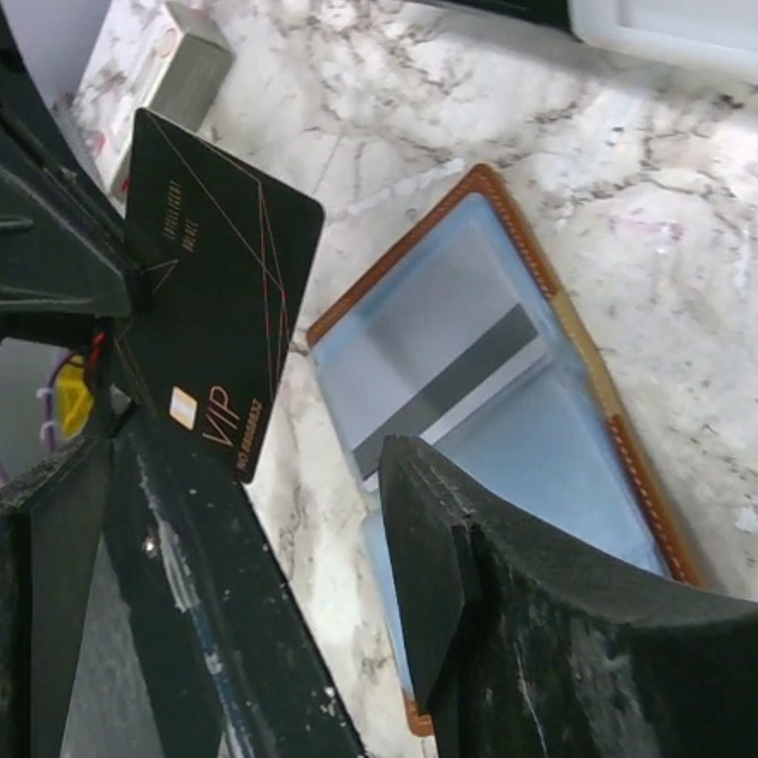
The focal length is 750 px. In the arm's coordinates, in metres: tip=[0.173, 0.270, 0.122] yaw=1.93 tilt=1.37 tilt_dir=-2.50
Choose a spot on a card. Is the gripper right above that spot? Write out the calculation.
Card: at (226, 226)
Where the gripper would land: (542, 492)
Error right in the picture ~ -0.002 m
Error up in the picture ~ 0.049 m
Picture right, in the arm's axes = (cos(yaw), sin(yaw)) = (cos(1.93), sin(1.93)) = (-0.352, 0.936)
Picture up, in the arm's axes = (-sin(yaw), cos(yaw)) = (-0.936, -0.352)
Move = error right * picture right + error up * picture up = -0.002 * (-0.352, 0.936) + 0.049 * (-0.936, -0.352) = (-0.045, -0.019) m
New position = tip + move = (0.173, 0.270) + (-0.045, -0.019) = (0.128, 0.251) m
Distance to move = sqrt((-0.045)**2 + (-0.019)**2) = 0.049 m
Lined up (within 0.02 m)? 0.049 >= 0.02, so no
